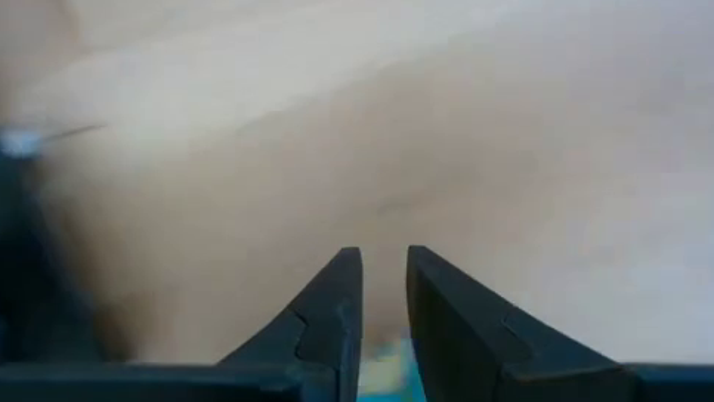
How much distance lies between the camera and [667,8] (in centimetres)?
16.5

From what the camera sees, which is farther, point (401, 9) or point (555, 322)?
point (555, 322)

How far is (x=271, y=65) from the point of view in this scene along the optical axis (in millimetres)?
177

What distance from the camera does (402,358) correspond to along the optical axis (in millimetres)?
198

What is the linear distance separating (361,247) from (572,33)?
0.109 meters

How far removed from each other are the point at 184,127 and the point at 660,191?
18.0 cm

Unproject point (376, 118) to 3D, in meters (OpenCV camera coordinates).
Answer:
(0.007, -0.031, 0.179)

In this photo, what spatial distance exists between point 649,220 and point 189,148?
176 millimetres

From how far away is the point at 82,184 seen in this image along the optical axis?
0.191 m

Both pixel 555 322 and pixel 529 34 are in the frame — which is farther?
pixel 555 322

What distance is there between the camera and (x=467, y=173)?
181 mm

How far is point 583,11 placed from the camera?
0.167 metres

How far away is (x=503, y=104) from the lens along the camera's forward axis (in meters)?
0.175

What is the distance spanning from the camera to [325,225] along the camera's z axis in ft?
0.619

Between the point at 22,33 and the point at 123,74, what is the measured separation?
4.4 cm

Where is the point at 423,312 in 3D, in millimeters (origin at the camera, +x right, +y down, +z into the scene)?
(12, 20, 89)

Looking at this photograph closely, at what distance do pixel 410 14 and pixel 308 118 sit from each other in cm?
5.3

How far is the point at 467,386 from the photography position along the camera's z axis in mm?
69

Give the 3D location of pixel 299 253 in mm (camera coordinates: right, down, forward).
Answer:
(-23, 21, 192)

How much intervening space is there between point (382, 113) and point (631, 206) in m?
0.098

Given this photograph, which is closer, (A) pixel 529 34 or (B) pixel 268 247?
(A) pixel 529 34
